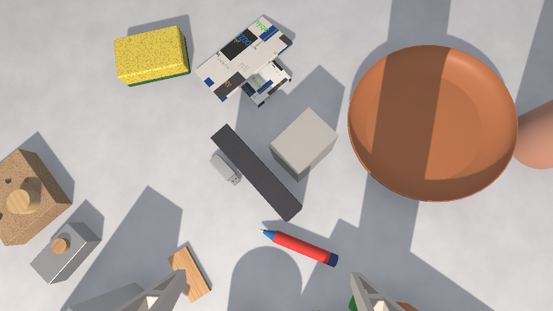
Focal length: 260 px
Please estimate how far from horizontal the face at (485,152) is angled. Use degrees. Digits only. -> 20
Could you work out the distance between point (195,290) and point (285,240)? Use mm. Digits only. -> 140
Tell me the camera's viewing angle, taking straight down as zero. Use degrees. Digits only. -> 15
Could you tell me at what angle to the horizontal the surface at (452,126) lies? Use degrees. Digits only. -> 0
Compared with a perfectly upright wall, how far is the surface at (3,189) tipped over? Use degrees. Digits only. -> 90
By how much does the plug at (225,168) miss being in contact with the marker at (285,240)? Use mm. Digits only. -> 71
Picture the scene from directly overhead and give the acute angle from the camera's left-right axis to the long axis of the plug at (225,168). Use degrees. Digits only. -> 46
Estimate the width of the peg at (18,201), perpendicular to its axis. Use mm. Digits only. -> 33
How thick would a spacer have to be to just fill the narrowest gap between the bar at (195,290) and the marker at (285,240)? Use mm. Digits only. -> 99
